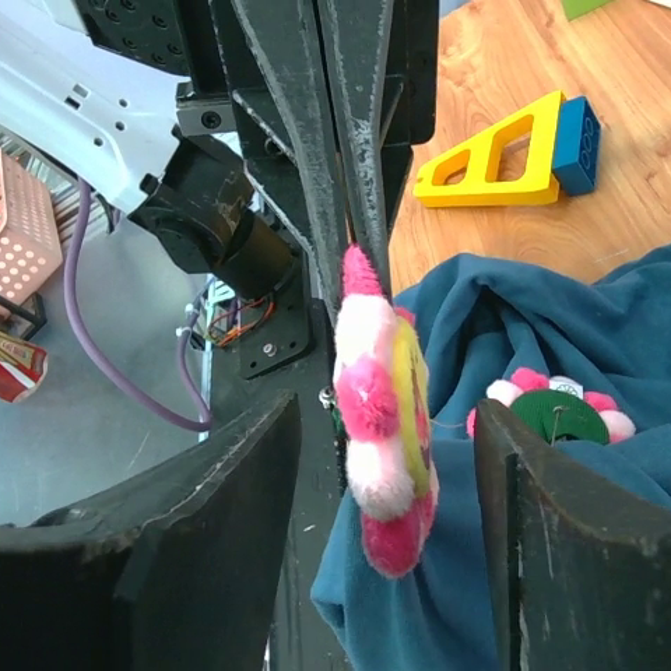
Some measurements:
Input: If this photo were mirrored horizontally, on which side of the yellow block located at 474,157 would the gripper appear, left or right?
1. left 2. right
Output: 2
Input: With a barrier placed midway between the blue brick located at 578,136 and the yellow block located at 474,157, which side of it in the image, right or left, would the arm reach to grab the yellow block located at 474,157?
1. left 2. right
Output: 1
